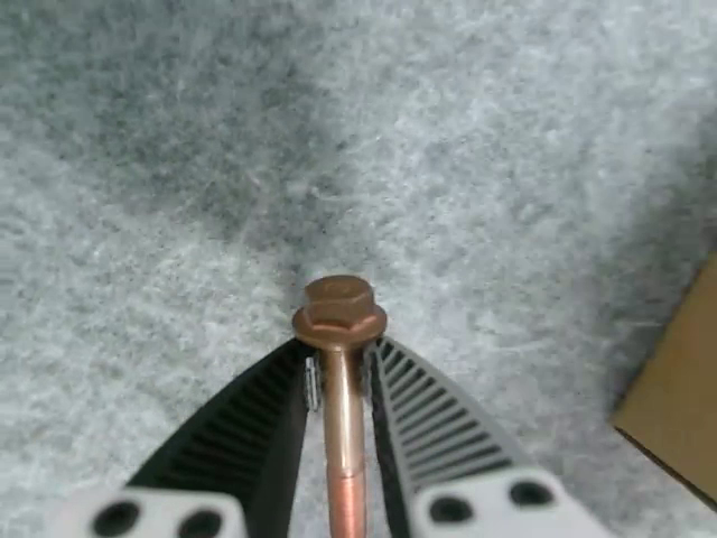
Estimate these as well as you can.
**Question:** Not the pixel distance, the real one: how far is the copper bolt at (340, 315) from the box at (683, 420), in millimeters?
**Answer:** Estimated: 118 millimeters.

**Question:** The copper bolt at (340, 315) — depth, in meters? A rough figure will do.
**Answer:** It's 0.11 meters away.

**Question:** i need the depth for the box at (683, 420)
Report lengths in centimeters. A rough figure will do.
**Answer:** 15 centimeters or so.

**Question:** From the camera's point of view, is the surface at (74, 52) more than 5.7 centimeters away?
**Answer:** Yes

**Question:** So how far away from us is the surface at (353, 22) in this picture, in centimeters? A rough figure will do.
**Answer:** The camera is 13 centimeters from the surface at (353, 22).

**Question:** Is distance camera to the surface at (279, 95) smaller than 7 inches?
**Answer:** Yes

